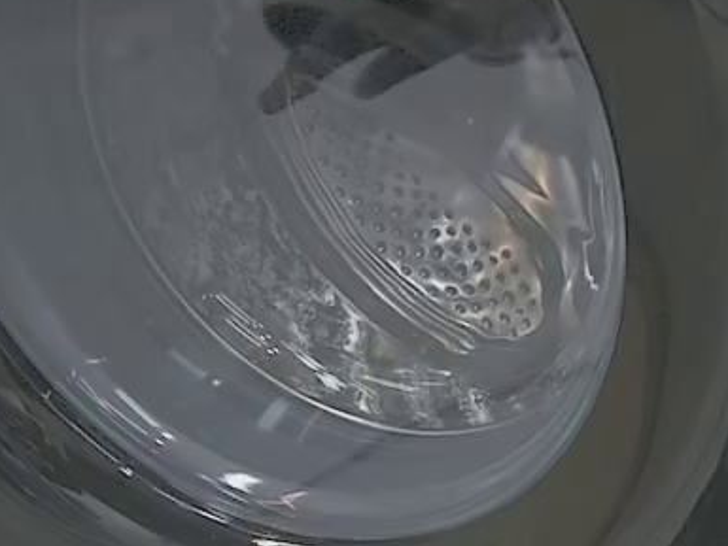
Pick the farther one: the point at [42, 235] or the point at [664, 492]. point at [42, 235]
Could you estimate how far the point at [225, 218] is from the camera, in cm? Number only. 43.7
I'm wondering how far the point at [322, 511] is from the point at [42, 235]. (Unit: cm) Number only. 16.7
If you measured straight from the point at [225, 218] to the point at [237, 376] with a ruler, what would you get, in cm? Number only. 7.0
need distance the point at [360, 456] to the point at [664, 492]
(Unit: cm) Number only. 15.5
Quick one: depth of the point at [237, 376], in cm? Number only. 45.2
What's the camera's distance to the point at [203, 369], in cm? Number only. 45.9
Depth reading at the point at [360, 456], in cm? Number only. 42.1
